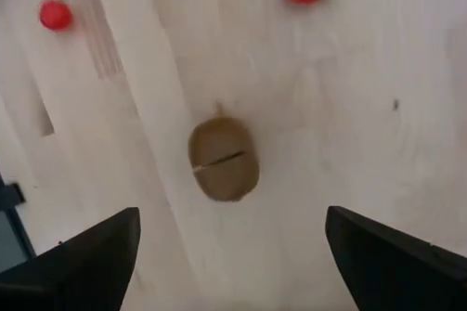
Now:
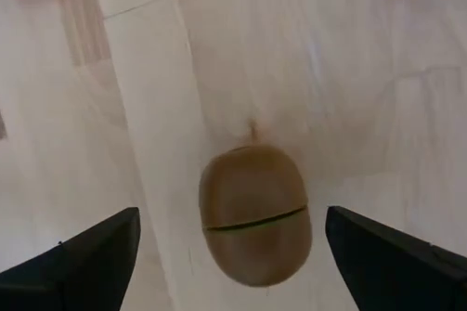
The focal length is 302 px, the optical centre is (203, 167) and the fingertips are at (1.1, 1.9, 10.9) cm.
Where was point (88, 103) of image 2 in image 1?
[110, 103]
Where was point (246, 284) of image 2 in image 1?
[221, 200]
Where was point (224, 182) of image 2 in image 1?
[202, 140]
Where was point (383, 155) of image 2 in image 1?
[300, 117]
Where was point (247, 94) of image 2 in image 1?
[213, 85]
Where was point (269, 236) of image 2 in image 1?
[231, 168]
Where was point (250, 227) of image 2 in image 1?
[220, 163]
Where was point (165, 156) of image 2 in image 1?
[165, 131]
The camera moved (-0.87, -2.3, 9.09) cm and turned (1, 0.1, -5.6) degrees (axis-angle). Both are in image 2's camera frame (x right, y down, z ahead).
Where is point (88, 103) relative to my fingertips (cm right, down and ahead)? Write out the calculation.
In image 1: (110, 103)
Lens distortion: small
With the camera's turn undone = (110, 103) rotated by (-1, -0.1, 5.6) degrees = (116, 100)
Shift in x = 116 - 88 = 28 px
Pixels from centre = 116 - 203 = -87 px
Depth = (focal length · move right - pixels from centre · move ahead) / shift = (302 · (-0.87) - (-87) · 9.09) / 28 = (-262.74 - (-790.83)) / 28 = 528.09 / 28 = 18.9 cm
Right of the camera = (x - centre x) · depth / focal length = (88 - 203) · 18.9 / 302 = -7.2 cm
Down from the camera = (y - centre y) · depth / focal length = (103 - 167) · 18.9 / 302 = -4.0 cm
From the fingertips = (right, down, depth) - fingertips = (-7.2, -4.0, 18.9) - (1.1, 1.9, 10.9) = (-8.3, -5.9, 8.0) cm
If I closed now, would that point be between the fingertips? no
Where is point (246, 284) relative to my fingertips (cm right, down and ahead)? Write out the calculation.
In image 1: (221, 200)
Lens distortion: small
With the camera's turn undone = (221, 200) rotated by (-1, -0.1, 5.6) degrees = (217, 207)
Shift in y = 207 - 284 = -77 px
Pixels from centre = 207 - 167 = 40 px
Depth = (focal length · move down - pixels from centre · move ahead) / shift = (302 · (-2.3) - 40 · 9.09) / (-77) = (-694.6 - 363.6) / (-77) = -1058.2 / (-77) = 13.7 cm
Right of the camera = (x - centre x) · depth / focal length = (246 - 203) · 13.7 / 302 = 2.0 cm
Down from the camera = (y - centre y) · depth / focal length = (284 - 167) · 13.7 / 302 = 5.3 cm
From the fingertips = (right, down, depth) - fingertips = (2.0, 5.3, 13.7) - (1.1, 1.9, 10.9) = (0.9, 3.4, 2.8) cm
If I closed now, would that point be between the fingertips? no
